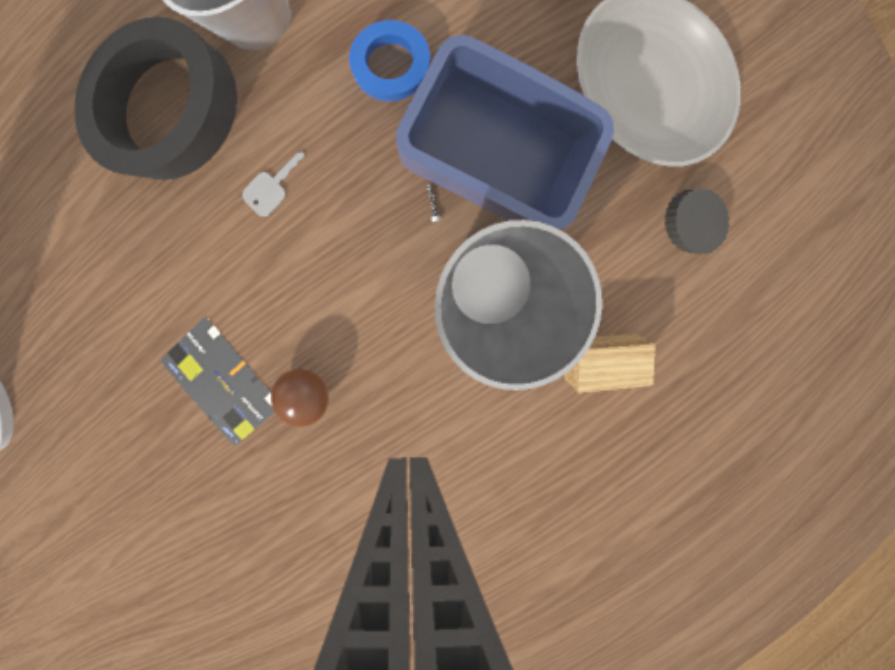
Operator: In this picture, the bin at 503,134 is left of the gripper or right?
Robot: right
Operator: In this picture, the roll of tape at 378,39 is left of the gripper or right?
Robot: left
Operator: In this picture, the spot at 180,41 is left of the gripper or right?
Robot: left
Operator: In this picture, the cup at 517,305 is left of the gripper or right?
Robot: right
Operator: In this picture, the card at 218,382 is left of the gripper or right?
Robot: left
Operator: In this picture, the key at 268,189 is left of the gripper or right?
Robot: left
